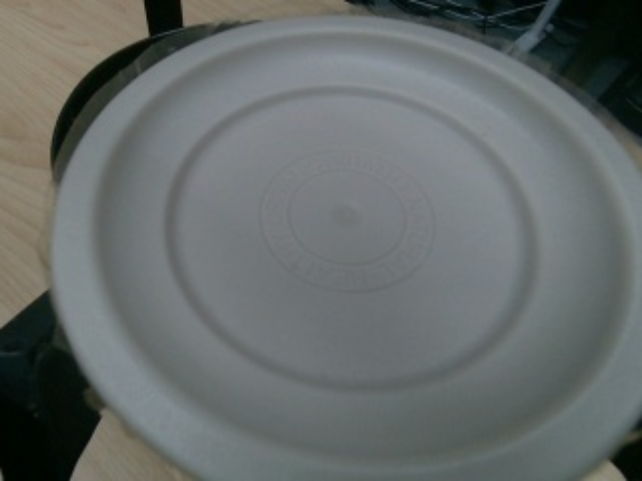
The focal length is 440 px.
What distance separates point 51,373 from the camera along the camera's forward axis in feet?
0.20

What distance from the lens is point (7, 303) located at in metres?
0.21

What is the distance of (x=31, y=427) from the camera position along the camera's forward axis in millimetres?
60

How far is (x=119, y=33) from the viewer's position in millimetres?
364

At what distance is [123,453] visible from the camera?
0.616ft

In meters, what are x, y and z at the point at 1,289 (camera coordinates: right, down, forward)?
(-0.172, 0.026, 0.218)

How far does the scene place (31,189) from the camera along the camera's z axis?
257 millimetres

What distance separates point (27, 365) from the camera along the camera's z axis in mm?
57

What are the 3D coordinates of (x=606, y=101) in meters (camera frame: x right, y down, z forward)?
(0.553, -0.272, 0.898)

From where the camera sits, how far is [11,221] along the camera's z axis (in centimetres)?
24.2

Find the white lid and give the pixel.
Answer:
(358,231)
